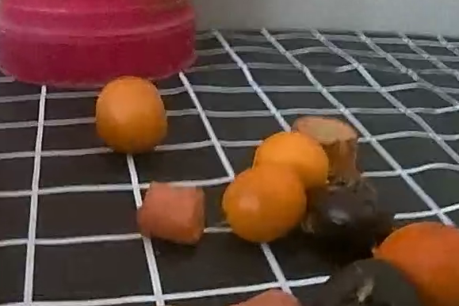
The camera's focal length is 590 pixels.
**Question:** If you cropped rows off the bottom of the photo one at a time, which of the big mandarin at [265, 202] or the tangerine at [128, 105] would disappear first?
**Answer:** The big mandarin

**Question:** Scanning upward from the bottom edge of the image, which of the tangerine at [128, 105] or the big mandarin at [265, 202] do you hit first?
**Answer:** The big mandarin

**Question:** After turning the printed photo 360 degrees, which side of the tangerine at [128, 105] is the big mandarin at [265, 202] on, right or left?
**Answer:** Right

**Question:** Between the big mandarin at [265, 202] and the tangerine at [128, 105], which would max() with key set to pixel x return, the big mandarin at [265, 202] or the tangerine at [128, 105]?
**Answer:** The big mandarin

